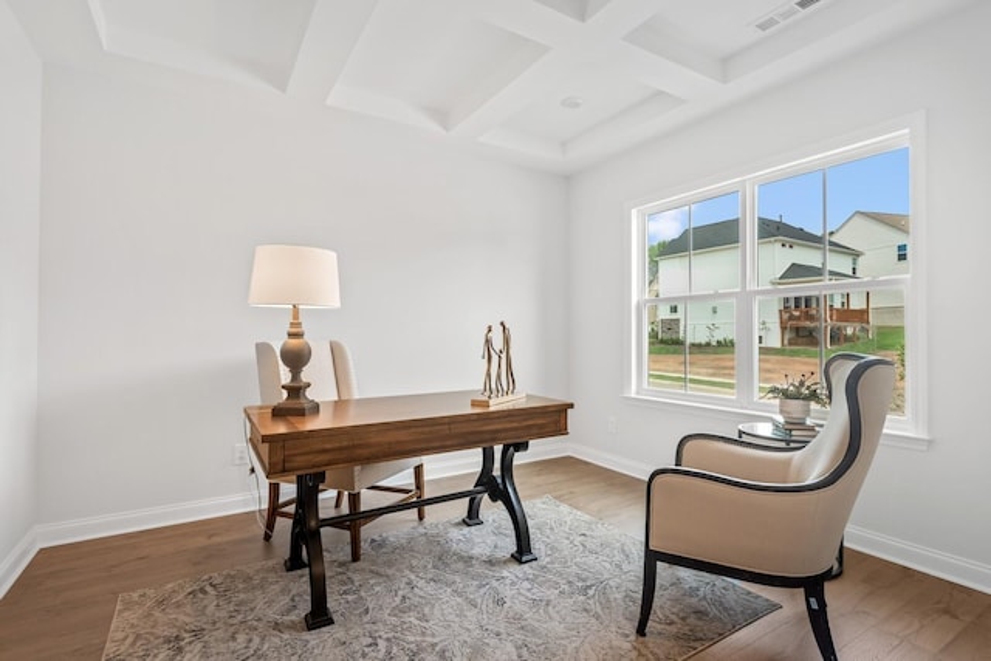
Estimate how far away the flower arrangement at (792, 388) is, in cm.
259.6
